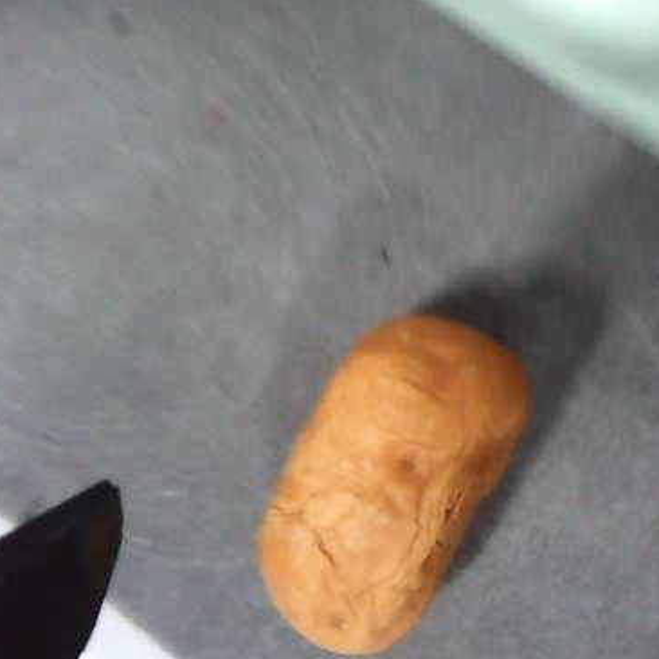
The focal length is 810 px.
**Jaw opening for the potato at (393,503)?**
Best guess: 46 mm.

